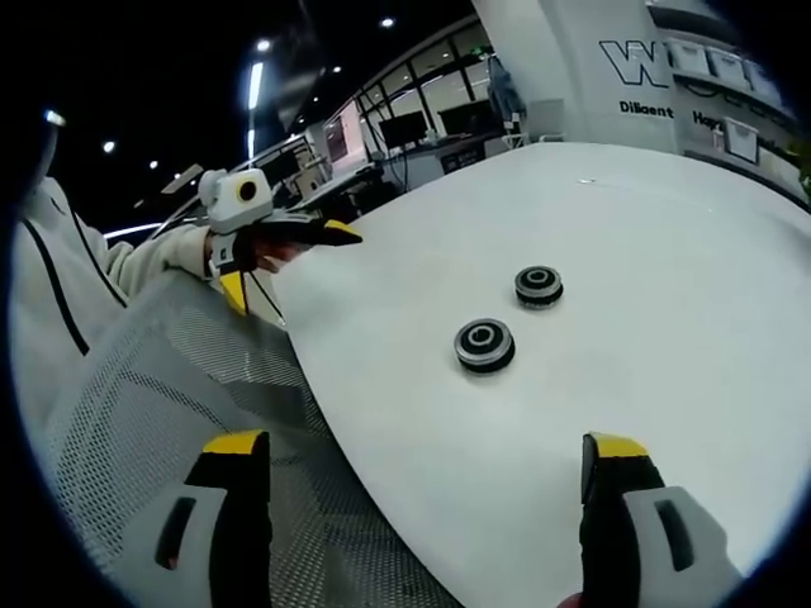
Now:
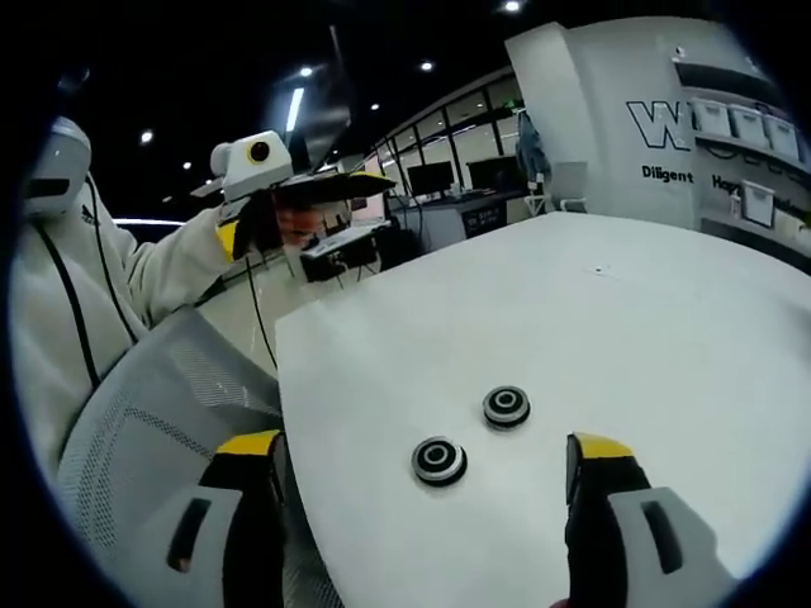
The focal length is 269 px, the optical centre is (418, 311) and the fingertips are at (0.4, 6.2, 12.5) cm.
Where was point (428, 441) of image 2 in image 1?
[470, 324]
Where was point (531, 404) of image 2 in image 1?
[562, 283]
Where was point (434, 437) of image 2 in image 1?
[475, 321]
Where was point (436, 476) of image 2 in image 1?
[484, 359]
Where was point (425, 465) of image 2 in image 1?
[470, 348]
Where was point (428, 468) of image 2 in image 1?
[475, 350]
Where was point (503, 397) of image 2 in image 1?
[535, 274]
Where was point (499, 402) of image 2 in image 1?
[531, 278]
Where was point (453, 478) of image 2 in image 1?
[503, 359]
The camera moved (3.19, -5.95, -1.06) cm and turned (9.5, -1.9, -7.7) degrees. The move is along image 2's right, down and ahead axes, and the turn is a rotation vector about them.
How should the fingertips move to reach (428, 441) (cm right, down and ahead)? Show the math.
Same point in image 1: (470, 324)
Lens distortion: too large to triangulate
Depth by eye ≈ 20.7 cm
Right of the camera ≈ 0.9 cm
Down from the camera ≈ 10.9 cm
From the fingertips = (right, down, depth) − fingertips = (0.9, 10.9, 20.7) − (0.4, 6.2, 12.5) = (0.5, 4.7, 8.2) cm
Between the fingers? no
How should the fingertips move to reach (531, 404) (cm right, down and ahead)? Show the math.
Same point in image 1: (562, 283)
Lens distortion: too large to triangulate
Depth by eye ≈ 23.3 cm
Right of the camera ≈ 10.9 cm
Down from the camera ≈ 9.0 cm
From the fingertips = (right, down, depth) − fingertips = (10.9, 9.0, 23.3) − (0.4, 6.2, 12.5) = (10.5, 2.8, 10.8) cm
Between the fingers? no
